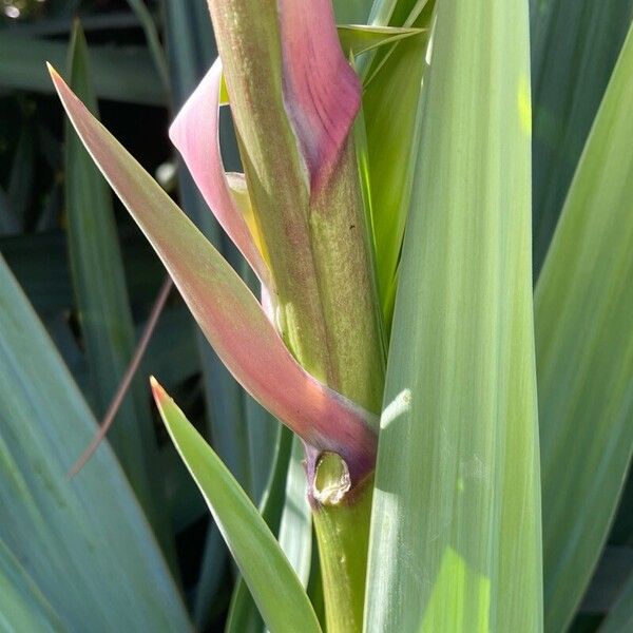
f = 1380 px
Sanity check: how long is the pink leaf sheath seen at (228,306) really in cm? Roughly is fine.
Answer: around 15 cm
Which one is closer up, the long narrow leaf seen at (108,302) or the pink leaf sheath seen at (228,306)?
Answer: the pink leaf sheath
